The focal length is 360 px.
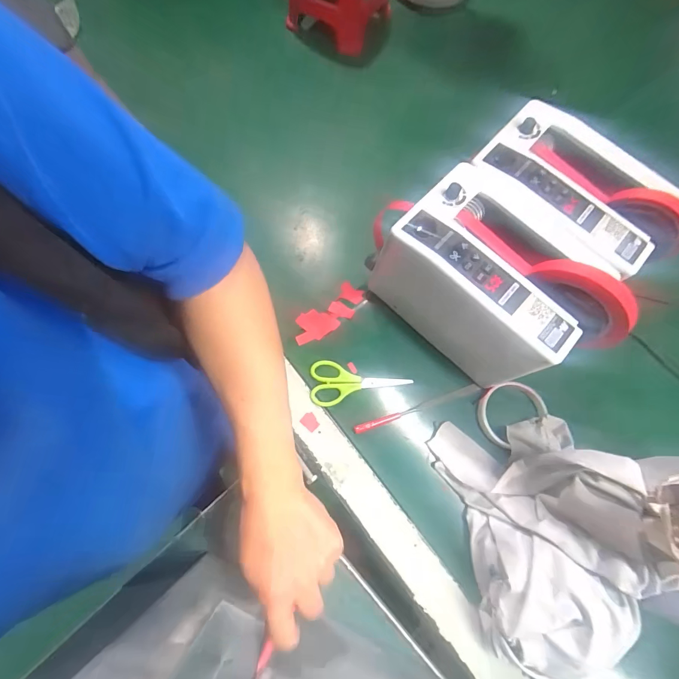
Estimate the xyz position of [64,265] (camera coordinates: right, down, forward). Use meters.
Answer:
(-0.142, -0.038, 0.185)

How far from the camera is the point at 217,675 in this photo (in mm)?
296

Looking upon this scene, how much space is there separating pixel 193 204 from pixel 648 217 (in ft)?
1.545

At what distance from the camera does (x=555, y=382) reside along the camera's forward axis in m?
0.527

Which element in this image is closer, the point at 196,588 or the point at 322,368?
the point at 196,588

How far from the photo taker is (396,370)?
1.549 ft

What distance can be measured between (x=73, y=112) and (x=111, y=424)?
0.592ft

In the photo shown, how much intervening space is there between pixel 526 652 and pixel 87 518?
0.395 metres

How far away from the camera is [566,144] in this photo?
420 mm

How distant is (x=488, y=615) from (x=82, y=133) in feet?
1.710

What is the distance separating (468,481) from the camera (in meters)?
0.414

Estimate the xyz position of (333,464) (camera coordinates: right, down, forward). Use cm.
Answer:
(-0.7, 14.9, 42.6)

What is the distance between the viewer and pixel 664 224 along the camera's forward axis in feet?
1.294

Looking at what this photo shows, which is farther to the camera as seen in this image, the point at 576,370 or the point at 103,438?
the point at 576,370

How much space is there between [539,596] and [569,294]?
11.44 inches

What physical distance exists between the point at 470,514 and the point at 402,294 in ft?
0.901

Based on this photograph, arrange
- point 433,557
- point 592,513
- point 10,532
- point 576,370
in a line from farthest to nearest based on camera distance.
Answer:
point 576,370 → point 433,557 → point 592,513 → point 10,532

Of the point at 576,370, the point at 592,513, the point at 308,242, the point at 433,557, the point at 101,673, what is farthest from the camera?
the point at 308,242

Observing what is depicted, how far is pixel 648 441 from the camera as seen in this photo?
1.500ft

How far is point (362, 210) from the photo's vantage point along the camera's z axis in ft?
4.886

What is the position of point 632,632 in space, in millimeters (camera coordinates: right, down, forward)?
(258, 258, 315)

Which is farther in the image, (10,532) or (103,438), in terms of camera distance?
(103,438)

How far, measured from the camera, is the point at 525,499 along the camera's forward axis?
41.0 cm
